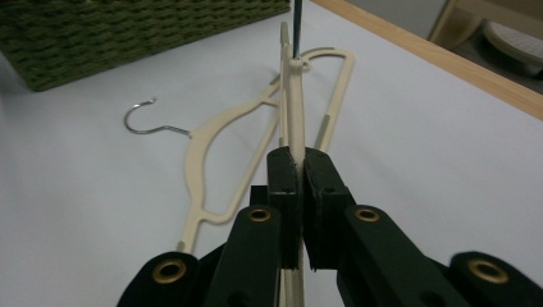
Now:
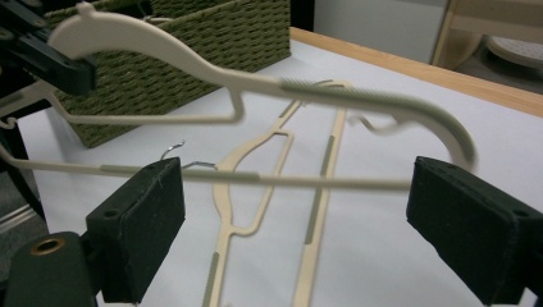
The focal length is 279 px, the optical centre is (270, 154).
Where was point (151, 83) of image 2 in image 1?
[119, 21]
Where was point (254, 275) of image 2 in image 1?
hidden
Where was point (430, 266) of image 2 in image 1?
hidden
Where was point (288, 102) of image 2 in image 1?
[282, 68]
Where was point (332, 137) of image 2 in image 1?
[327, 116]
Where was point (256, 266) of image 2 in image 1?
hidden
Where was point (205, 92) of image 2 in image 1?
[186, 41]
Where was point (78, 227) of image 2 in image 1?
[13, 191]
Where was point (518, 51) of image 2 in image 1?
[512, 42]
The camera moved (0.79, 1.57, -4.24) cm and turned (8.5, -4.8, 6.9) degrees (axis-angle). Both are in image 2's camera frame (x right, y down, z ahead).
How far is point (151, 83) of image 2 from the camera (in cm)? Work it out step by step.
Same point in image 1: (119, 21)
Lens distortion: small
Without the rotation = (119, 21) rotated by (-8.5, 4.8, -6.9) degrees = (144, 89)
Disparity in x = 144 - 151 = -7 px, too small to triangulate
Estimated depth ≈ 38.5 cm
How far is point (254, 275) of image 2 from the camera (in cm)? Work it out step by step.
Same point in image 1: hidden, so can't triangulate
Estimated depth ≈ 22.4 cm
